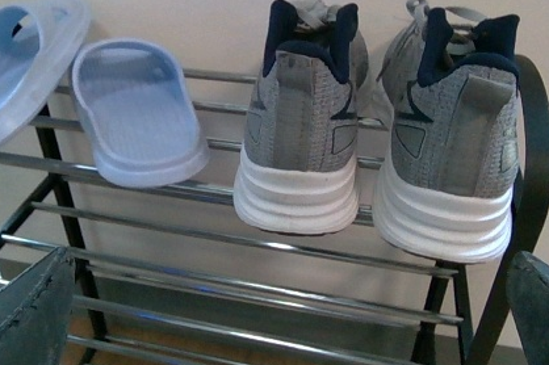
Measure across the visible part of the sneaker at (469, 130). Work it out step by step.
Physical size ≈ 7.1 cm
Edge pixels: (388, 130), (515, 131)
Size in the image = sqrt((515 - 388)^2 + (131 - 130)^2) = 127 px
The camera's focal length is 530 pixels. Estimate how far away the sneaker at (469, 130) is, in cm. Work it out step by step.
Distance = focal length * physical size / size in the image = 530 * 7.1 / 127 = 29.6 cm
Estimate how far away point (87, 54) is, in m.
0.459
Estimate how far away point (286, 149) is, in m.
0.316
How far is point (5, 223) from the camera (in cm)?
61.9
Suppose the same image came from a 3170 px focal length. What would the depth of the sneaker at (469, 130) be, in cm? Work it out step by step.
Distance = focal length * physical size / size in the image = 3170 * 7.1 / 127 = 177.2 cm
